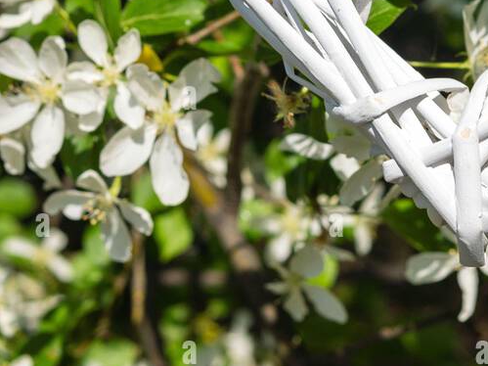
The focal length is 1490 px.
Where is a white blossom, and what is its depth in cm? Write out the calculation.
Location: (160, 128)
Opposite edges: (152, 188), (193, 61)
Apparent size = sqrt((193 - 152)^2 + (188 - 61)^2) = 133 px
Actual size ≈ 4.5 cm
Depth = focal length * actual size / apparent size = 1490 * 4.5 / 133 = 50.4 cm
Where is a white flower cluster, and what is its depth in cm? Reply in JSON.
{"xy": [84, 99], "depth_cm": 50.7}
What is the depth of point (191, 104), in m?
0.506
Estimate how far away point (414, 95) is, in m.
0.407
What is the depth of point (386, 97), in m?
0.407
